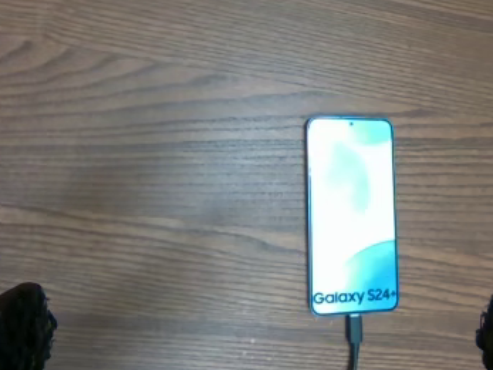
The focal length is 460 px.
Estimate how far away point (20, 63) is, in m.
0.34
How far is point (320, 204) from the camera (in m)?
0.37
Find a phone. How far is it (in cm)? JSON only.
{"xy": [354, 286], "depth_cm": 36.8}
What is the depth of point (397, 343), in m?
0.38
